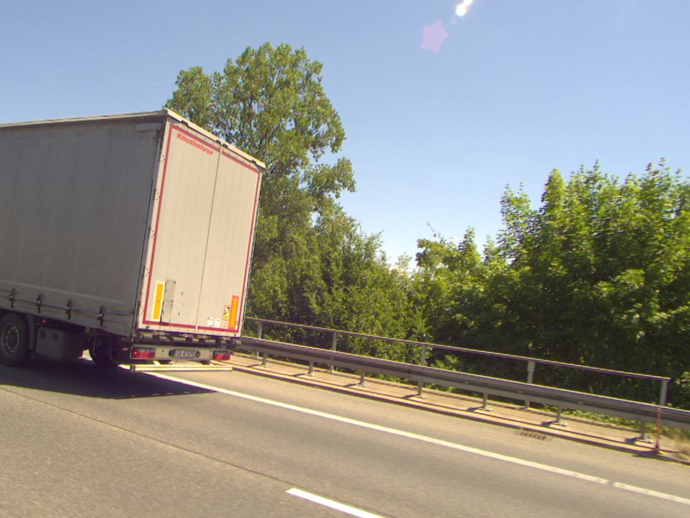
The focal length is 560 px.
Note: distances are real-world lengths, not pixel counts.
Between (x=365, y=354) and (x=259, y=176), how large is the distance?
7754mm

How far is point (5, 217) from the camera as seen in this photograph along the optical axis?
29.8 ft

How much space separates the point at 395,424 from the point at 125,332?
4.42 metres

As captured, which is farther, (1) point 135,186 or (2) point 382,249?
(2) point 382,249

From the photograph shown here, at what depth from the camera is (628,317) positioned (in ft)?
42.6

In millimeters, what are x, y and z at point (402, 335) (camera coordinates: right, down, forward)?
(1595, 2119, 16219)

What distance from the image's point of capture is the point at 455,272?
1892cm

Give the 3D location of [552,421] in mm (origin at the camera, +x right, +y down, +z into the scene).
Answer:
(3892, 2987, 11047)

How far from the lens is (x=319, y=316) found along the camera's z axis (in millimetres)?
15934

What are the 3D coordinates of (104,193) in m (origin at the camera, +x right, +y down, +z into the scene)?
(-3.60, -0.95, 8.11)

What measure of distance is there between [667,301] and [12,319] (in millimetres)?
14036

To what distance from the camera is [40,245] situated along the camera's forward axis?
8565mm

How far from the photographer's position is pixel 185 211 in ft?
24.1

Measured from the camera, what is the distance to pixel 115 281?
7718mm

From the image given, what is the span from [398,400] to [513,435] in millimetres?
2445

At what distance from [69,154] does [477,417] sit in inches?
332

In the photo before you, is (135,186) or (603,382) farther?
(603,382)

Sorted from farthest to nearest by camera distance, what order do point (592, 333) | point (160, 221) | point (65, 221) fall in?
point (592, 333) > point (65, 221) > point (160, 221)

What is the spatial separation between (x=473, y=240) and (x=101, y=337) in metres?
14.4

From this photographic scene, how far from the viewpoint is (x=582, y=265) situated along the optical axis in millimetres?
14577

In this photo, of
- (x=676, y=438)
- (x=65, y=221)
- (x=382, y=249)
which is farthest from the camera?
(x=382, y=249)

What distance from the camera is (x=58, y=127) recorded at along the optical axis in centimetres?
877

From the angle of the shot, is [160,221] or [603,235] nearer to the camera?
[160,221]
